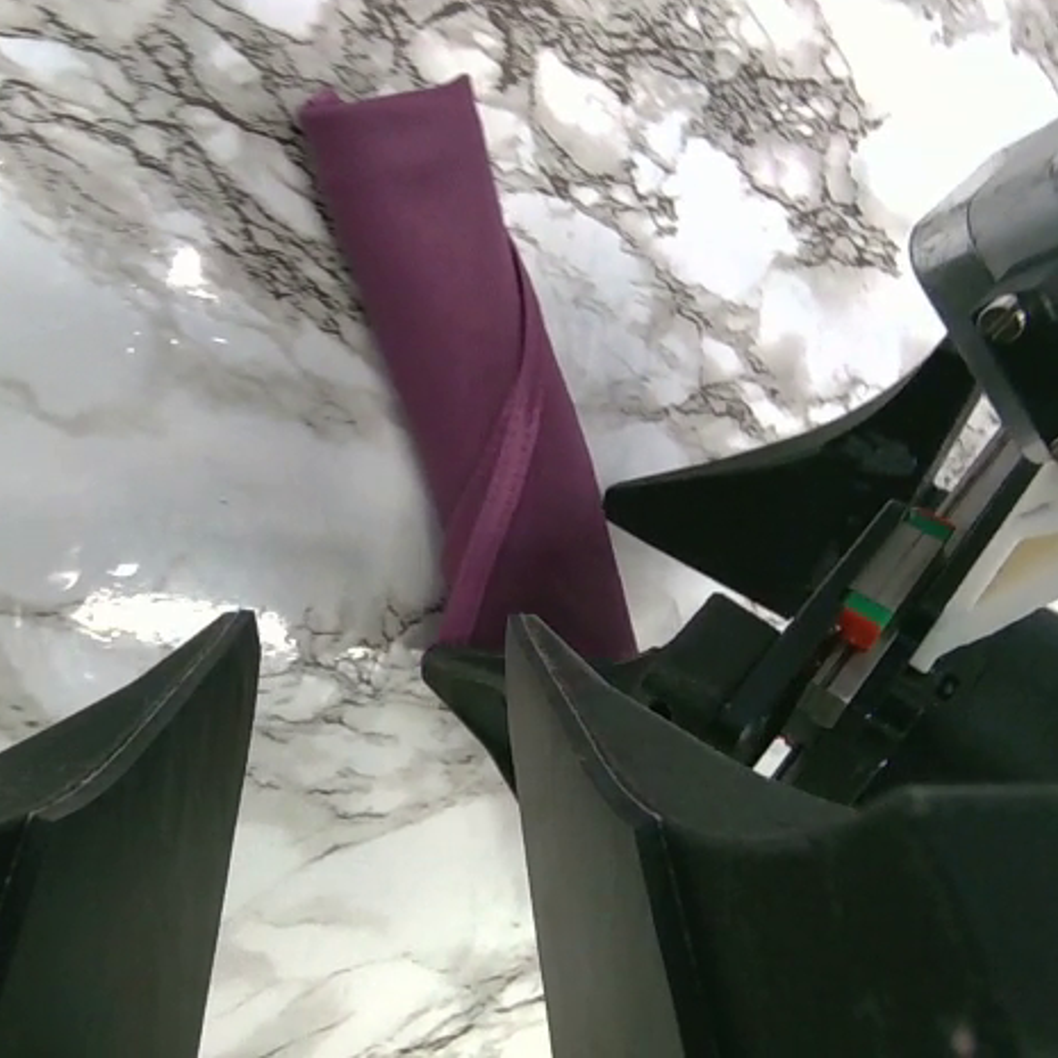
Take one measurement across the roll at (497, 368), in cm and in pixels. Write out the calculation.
Real size: about 4.5 cm
Edge pixels: (396, 396), (554, 354)
Apparent size = sqrt((554 - 396)^2 + (396 - 354)^2) = 163 px
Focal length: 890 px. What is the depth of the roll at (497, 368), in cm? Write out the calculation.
Depth = focal length * real size / apparent size = 890 * 4.5 / 163 = 24.6 cm
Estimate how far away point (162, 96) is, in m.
0.188
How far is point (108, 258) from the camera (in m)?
0.191
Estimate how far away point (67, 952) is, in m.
0.070
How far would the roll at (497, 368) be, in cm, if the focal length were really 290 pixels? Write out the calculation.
Depth = focal length * real size / apparent size = 290 * 4.5 / 163 = 8.0 cm
